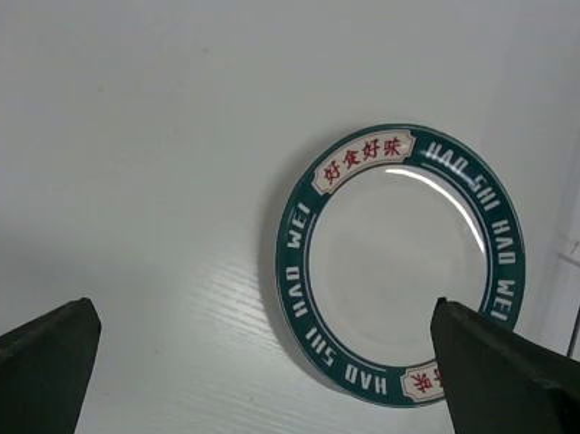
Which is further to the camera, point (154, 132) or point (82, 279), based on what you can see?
point (154, 132)

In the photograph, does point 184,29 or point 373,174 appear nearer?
point 184,29

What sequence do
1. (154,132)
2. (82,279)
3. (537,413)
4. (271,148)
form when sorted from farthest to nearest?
1. (271,148)
2. (154,132)
3. (82,279)
4. (537,413)

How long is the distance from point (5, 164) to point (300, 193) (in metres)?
0.166

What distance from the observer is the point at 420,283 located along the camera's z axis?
0.373 meters

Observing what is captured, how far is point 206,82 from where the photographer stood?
1.129 feet

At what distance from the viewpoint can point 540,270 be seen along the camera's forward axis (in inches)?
16.02

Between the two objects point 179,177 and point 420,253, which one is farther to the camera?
point 420,253

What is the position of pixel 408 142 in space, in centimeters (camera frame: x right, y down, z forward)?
(7.7, -4.8, 36.9)

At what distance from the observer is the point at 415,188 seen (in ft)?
1.241

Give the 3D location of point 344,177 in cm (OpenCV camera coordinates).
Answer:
(3.4, -2.5, 35.8)

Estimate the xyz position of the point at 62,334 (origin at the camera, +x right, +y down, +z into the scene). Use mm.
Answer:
(-50, 26, 123)

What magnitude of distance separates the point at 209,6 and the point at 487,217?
229mm

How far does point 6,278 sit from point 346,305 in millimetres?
197

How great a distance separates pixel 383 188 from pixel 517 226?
100 millimetres

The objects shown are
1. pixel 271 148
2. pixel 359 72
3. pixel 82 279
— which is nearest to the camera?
pixel 82 279

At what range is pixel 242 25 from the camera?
355 mm

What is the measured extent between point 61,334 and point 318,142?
0.261 metres

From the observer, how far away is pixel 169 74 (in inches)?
13.30

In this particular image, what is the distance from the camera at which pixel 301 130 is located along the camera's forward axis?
0.360 meters

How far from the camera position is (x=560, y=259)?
0.414 metres

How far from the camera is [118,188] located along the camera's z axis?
322 millimetres

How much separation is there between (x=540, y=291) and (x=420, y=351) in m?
0.108
